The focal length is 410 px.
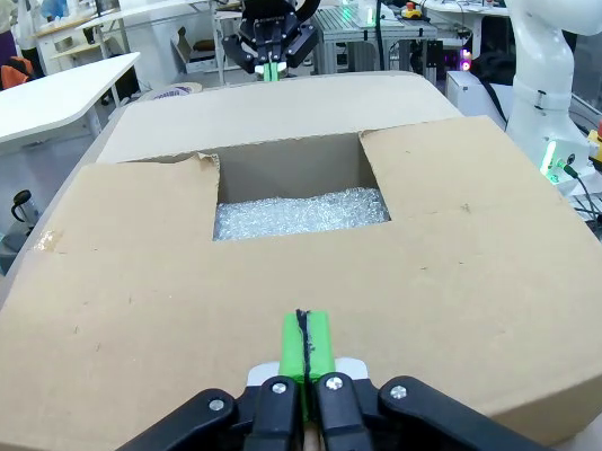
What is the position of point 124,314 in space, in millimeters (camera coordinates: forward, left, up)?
(183, 86, -44)

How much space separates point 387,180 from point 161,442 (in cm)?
21.4

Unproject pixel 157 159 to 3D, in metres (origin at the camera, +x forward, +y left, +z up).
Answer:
(0.323, 0.120, 0.055)

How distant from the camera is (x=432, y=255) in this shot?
0.203 m

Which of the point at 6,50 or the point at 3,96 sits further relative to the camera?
the point at 6,50

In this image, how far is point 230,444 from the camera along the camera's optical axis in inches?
3.83

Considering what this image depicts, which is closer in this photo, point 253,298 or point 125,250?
point 253,298

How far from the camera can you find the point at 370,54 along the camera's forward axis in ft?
7.647

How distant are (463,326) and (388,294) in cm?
3.8

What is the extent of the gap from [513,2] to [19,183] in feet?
10.067

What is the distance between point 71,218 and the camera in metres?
0.258

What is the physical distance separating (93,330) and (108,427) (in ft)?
0.179

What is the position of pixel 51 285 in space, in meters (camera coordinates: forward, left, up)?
(0.200, 0.141, -0.035)

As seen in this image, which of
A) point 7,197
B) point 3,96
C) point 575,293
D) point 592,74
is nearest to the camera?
point 575,293

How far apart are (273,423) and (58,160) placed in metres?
3.193

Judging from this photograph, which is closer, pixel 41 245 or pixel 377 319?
pixel 377 319

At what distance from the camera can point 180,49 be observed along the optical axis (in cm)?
374.2

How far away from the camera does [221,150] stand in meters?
0.328

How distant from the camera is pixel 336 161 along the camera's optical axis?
34.6cm

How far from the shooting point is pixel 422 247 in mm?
208

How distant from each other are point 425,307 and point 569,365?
0.074m

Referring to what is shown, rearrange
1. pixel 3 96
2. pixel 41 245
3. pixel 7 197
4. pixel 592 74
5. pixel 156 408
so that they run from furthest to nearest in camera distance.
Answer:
pixel 592 74 > pixel 7 197 > pixel 3 96 > pixel 41 245 > pixel 156 408

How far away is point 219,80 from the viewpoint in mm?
3846
